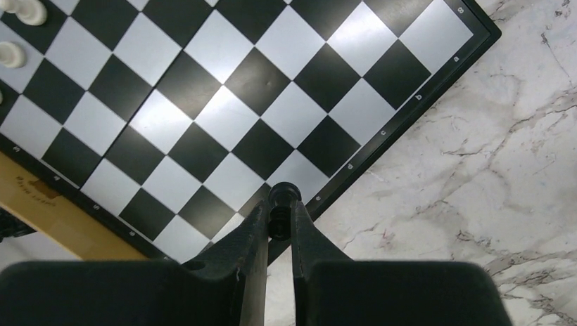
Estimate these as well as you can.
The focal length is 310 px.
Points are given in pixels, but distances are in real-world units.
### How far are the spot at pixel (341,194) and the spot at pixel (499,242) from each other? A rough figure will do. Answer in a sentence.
The spot at pixel (499,242) lies at a distance from the spot at pixel (341,194) of about 141 mm.

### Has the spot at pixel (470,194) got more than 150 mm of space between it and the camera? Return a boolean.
True

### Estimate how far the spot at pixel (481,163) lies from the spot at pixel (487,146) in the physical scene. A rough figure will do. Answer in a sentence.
The Euclidean distance from the spot at pixel (487,146) to the spot at pixel (481,163) measures 13 mm.

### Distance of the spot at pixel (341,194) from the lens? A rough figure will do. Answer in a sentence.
From the lens, the spot at pixel (341,194) is about 216 mm away.

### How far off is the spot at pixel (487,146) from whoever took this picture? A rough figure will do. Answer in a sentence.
The spot at pixel (487,146) lies at roughly 219 mm from the camera.

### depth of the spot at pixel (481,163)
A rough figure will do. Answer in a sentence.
Looking through the camera, the spot at pixel (481,163) is about 222 mm away.

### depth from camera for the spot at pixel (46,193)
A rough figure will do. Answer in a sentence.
The image puts the spot at pixel (46,193) at a depth of 215 mm.

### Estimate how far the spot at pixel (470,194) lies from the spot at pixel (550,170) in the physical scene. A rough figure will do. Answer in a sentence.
Measured in 3D, the distance from the spot at pixel (550,170) to the spot at pixel (470,194) is 61 mm.

